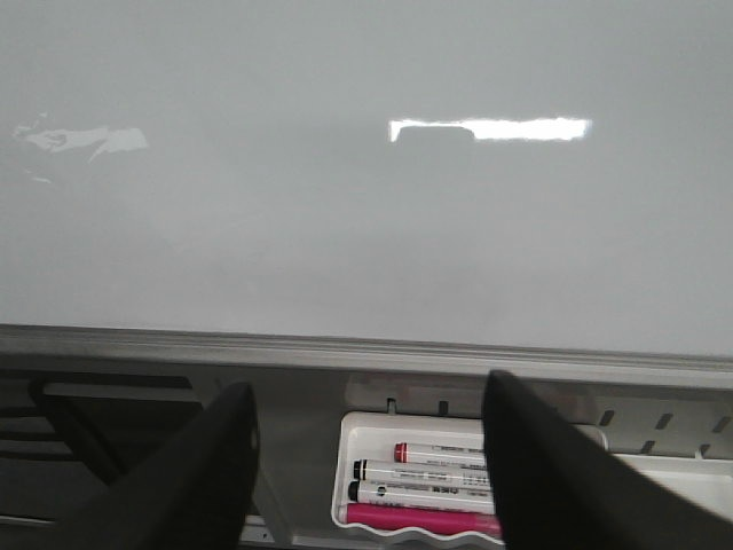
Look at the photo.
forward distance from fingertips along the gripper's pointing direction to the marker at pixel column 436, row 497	21.9 cm
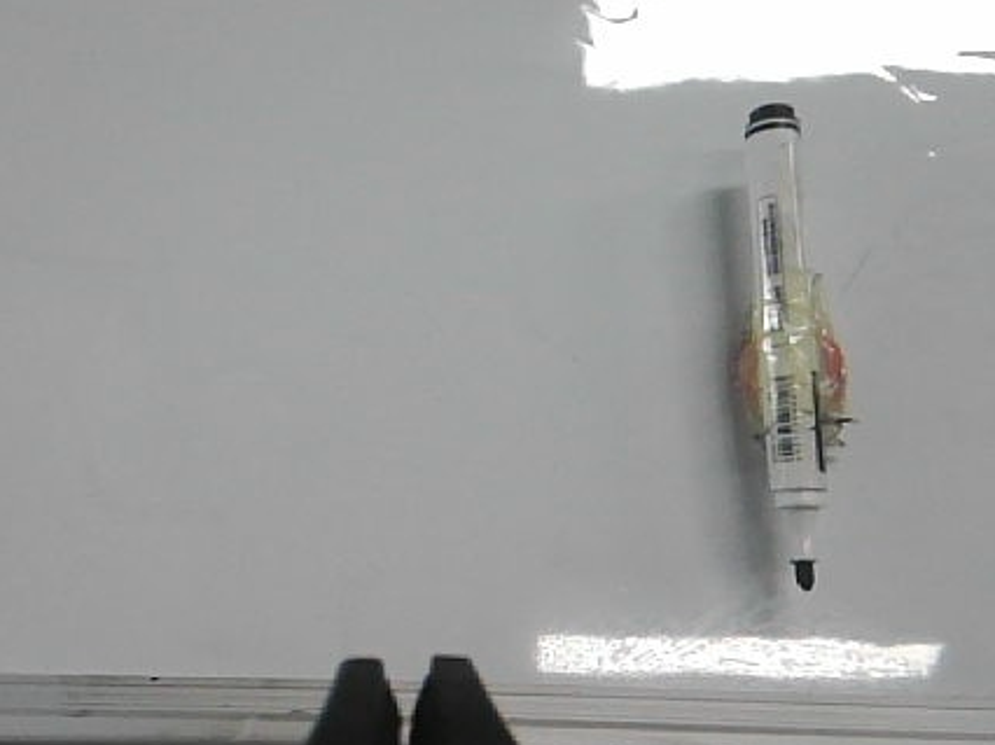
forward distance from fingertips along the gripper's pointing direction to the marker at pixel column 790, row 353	20.1 cm
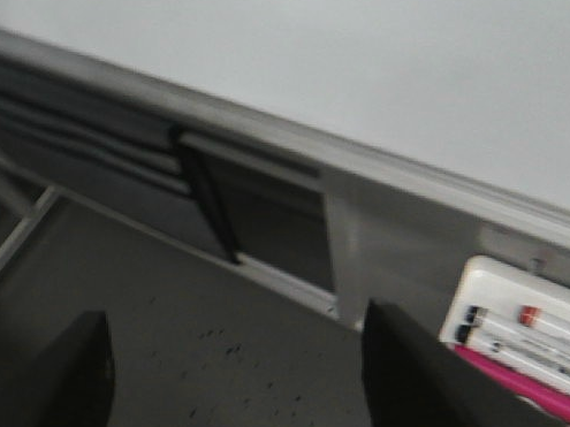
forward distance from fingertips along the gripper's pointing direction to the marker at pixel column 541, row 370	20.1 cm
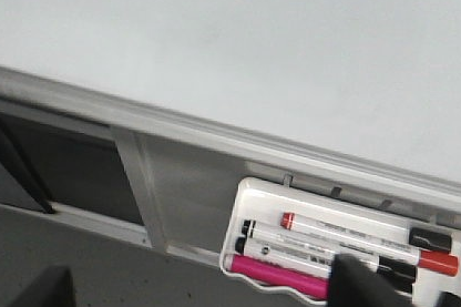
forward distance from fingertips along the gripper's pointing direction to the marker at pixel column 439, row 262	28.0 cm
